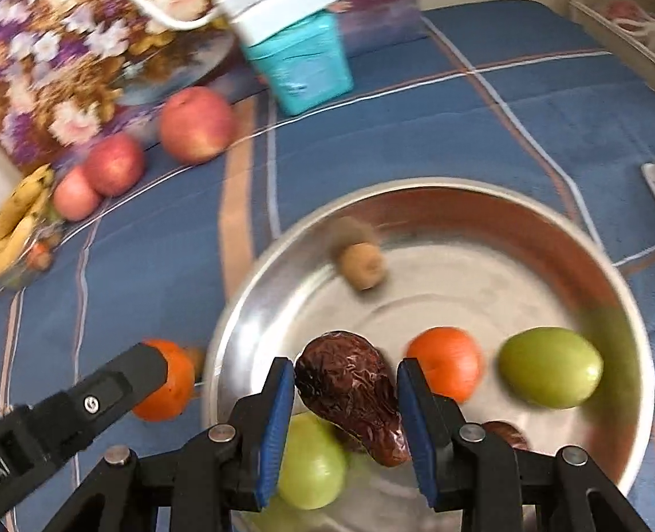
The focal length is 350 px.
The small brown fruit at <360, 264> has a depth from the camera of 20 centimetres.
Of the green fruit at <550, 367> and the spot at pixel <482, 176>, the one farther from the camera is the spot at pixel <482, 176>.
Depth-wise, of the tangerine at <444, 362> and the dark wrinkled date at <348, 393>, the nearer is the dark wrinkled date.
